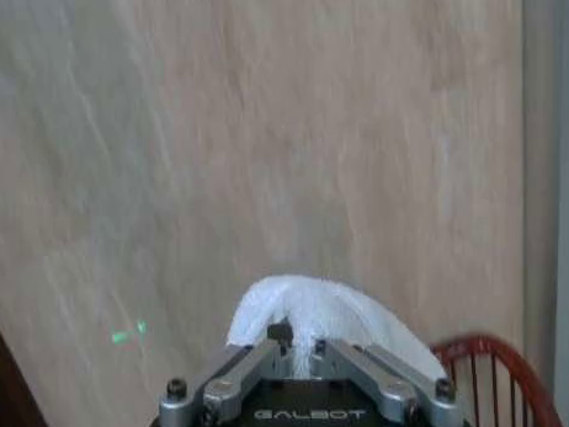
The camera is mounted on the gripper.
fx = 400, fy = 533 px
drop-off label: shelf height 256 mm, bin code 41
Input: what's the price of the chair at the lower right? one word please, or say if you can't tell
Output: unknown
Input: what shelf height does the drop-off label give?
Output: the label gives a shelf height of 256 mm.
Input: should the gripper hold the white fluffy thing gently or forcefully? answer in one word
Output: gently
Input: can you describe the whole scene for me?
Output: a gripper at the bottom of the view is next to a white, fluffy piece of fabric. behind it is a big beige and grey surface with a marbled look and a couple of small bright green marks on the left. part of a reddish-brown wooden chair shows at the lower right.
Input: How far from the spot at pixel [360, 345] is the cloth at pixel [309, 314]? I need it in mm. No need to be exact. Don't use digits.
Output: twenty-seven millimetres
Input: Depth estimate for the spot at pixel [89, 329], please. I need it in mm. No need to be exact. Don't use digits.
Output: three hundred twenty-two millimetres
